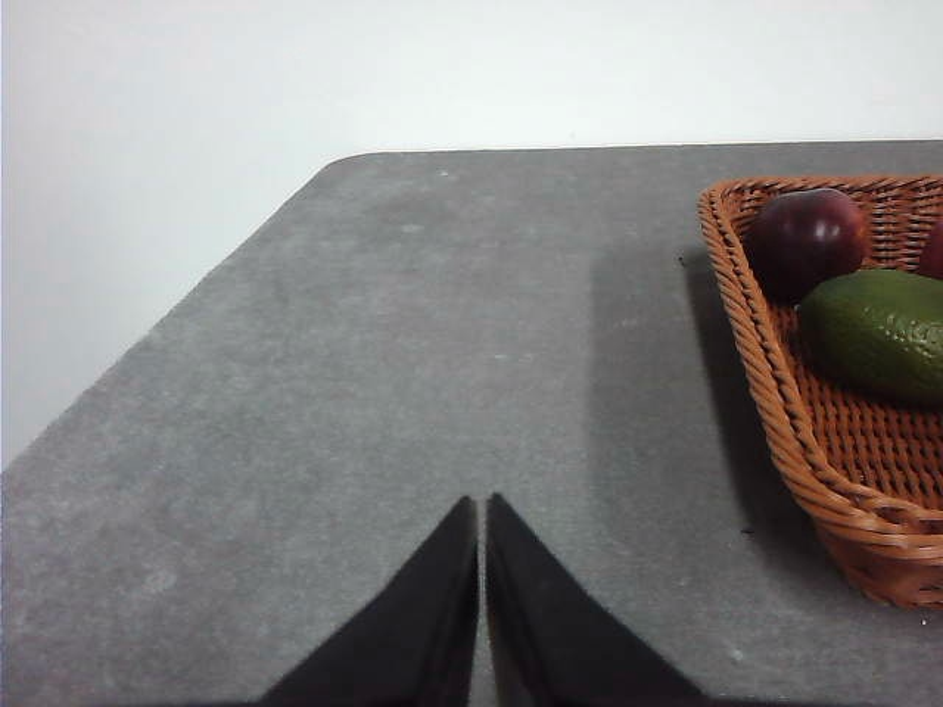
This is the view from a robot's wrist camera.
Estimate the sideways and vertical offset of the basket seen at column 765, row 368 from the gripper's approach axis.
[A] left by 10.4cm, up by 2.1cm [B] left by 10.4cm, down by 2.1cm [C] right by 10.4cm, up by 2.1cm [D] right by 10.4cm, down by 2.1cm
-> [D] right by 10.4cm, down by 2.1cm
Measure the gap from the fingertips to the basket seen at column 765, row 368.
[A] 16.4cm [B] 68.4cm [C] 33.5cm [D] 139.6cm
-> [A] 16.4cm
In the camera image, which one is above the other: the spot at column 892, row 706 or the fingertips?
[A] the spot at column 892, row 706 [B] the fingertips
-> [B] the fingertips
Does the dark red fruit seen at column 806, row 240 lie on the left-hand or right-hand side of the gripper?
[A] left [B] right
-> [B] right
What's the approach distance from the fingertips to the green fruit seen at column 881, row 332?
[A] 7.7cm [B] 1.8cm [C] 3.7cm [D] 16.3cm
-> [D] 16.3cm
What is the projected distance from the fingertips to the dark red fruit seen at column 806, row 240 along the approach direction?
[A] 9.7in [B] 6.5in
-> [A] 9.7in
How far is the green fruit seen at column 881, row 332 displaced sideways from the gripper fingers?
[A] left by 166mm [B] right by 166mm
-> [B] right by 166mm
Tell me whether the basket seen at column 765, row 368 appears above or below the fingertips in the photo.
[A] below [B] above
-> [B] above
